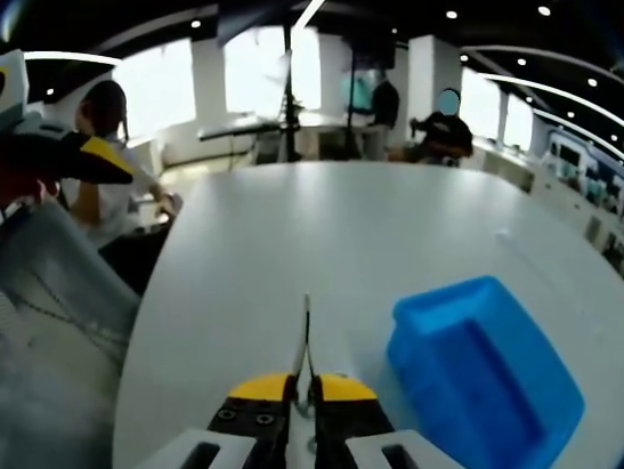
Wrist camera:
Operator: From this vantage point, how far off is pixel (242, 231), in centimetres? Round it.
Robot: 35 cm
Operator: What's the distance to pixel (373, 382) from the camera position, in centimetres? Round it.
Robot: 16 cm
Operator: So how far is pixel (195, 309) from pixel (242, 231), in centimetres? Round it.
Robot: 16 cm
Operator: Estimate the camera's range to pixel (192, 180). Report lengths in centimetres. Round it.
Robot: 297 cm
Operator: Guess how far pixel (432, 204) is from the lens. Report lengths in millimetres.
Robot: 458 mm
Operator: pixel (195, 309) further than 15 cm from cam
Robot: yes
